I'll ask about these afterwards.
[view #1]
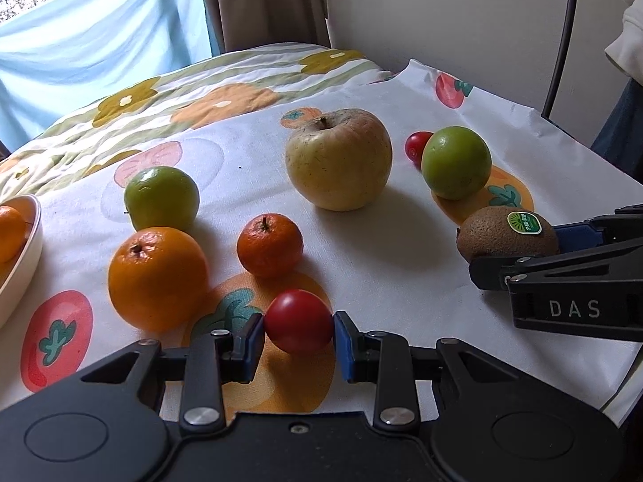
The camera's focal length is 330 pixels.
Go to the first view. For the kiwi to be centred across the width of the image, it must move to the left.
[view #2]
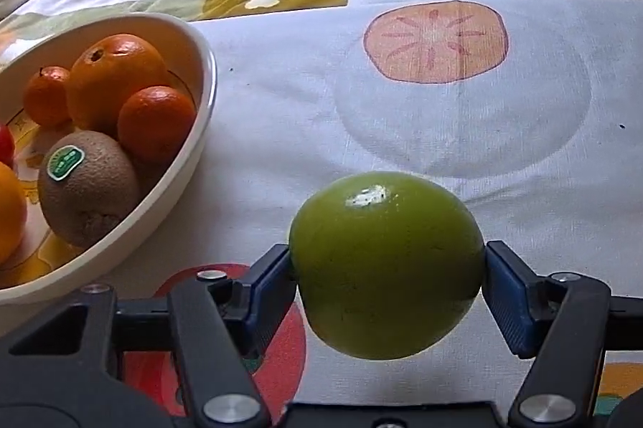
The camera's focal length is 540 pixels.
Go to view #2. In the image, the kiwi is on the left.
